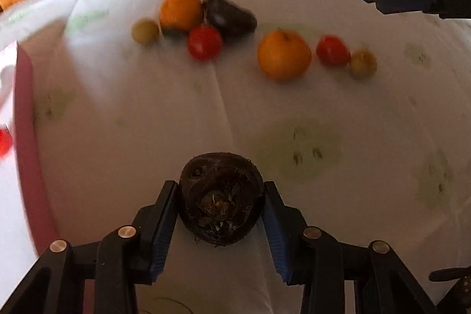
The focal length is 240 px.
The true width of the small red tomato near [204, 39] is 1.1 inches.
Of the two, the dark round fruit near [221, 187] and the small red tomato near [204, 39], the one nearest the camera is the dark round fruit.
